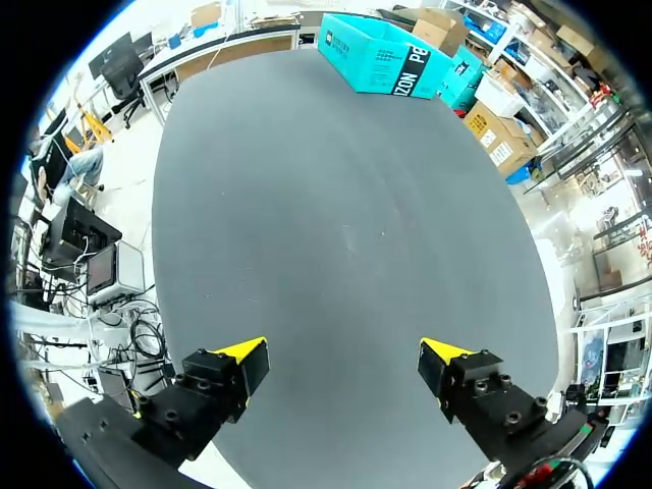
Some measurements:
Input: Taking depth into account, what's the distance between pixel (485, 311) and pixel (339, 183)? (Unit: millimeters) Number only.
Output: 295
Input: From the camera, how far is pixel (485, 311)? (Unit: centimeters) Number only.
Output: 27.3
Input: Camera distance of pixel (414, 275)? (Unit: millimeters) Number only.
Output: 267
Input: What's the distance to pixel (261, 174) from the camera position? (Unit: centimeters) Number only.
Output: 27.1
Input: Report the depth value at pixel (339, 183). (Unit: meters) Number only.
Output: 0.287
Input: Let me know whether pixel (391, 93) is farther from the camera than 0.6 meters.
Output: no
